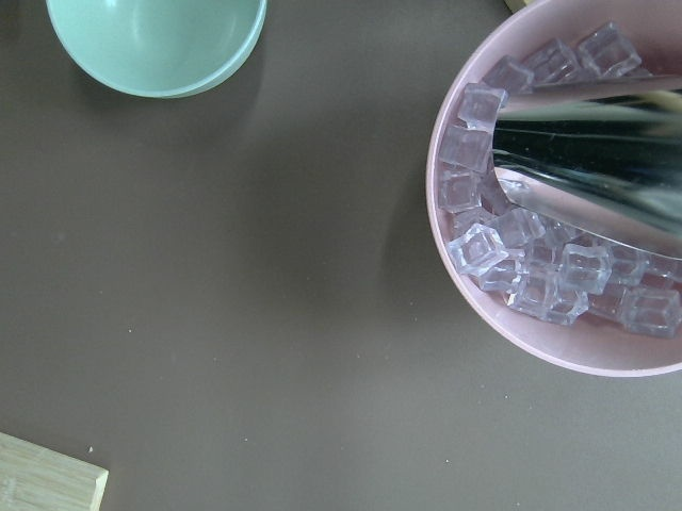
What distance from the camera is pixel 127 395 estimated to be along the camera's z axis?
36.5cm

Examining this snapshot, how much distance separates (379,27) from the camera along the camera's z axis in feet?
1.12

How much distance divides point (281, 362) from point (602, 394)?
0.751 feet

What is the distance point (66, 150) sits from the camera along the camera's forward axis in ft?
1.17

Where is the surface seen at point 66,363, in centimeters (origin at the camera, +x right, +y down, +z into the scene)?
(-20.5, 8.2, 36.5)

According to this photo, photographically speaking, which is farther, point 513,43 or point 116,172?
point 116,172

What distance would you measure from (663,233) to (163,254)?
1.023ft

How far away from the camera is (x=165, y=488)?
1.204 ft

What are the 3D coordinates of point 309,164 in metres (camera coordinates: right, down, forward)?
(-0.023, -0.063, 0.349)

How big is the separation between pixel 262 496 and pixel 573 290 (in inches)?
10.31

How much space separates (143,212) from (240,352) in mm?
124

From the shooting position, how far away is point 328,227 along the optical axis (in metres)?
0.35

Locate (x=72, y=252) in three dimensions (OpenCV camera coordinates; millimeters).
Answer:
(-197, -1, 361)

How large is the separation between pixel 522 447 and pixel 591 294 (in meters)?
0.13

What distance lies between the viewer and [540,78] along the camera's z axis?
0.28 meters

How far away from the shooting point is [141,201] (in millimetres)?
356

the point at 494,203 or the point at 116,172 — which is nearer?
the point at 494,203

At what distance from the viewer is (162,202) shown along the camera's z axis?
1.167 ft

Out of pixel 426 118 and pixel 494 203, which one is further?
pixel 426 118

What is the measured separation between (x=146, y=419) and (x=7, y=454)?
0.347 ft

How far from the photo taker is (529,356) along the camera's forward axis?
1.146 feet
